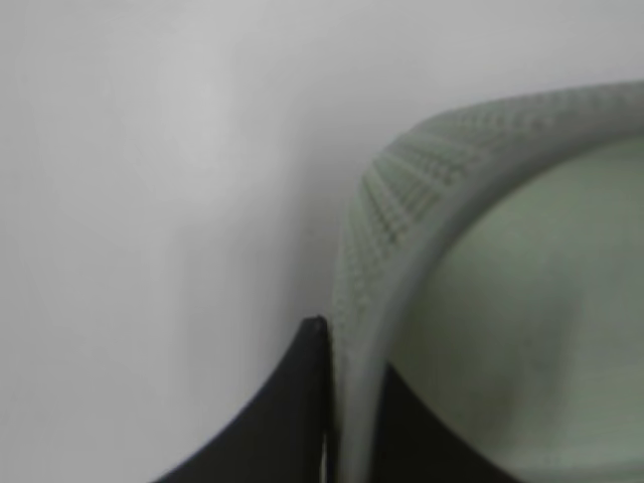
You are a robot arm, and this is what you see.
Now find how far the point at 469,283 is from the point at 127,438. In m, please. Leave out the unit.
0.184
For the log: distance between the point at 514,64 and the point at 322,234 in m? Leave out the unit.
0.111
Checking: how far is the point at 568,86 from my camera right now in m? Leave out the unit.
0.214
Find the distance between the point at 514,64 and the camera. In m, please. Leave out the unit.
0.212
